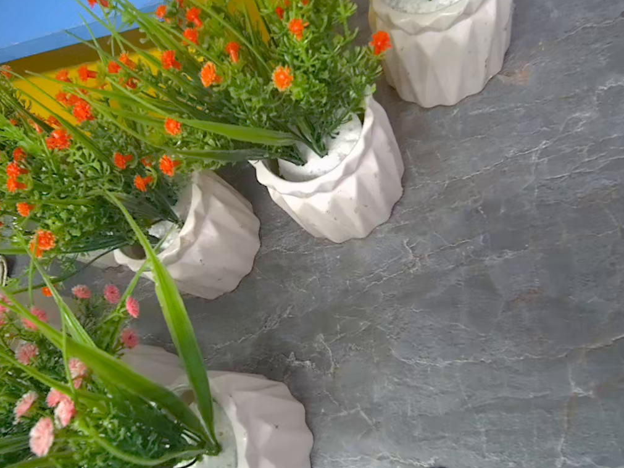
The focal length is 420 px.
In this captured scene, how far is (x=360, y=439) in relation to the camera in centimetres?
26.3

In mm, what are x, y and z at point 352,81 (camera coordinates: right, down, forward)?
(19, -68, 206)

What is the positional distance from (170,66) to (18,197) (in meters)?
0.109

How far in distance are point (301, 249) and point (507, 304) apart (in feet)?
0.480

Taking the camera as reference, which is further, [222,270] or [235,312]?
[235,312]

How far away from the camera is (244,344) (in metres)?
0.316

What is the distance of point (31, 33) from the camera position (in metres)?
0.293

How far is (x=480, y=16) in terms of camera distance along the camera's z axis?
0.257m

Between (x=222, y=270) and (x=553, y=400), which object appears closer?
(x=553, y=400)

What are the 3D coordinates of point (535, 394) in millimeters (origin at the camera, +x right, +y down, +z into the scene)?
(127, 86, 238)

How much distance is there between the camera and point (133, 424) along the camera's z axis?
0.546ft

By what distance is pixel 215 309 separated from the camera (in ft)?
1.100

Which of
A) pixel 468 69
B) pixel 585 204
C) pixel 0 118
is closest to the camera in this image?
pixel 0 118

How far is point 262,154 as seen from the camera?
0.222 metres

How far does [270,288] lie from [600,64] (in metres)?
0.265

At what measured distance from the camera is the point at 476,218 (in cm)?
28.3

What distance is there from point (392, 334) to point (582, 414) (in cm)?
10.9

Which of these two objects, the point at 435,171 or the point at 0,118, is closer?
the point at 0,118

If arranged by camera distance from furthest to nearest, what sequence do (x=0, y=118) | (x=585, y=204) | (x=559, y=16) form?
(x=559, y=16) > (x=585, y=204) > (x=0, y=118)

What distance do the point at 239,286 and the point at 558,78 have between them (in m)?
0.266

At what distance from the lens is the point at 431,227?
292mm

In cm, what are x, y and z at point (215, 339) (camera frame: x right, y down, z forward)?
(-7.8, 8.0, 32.6)
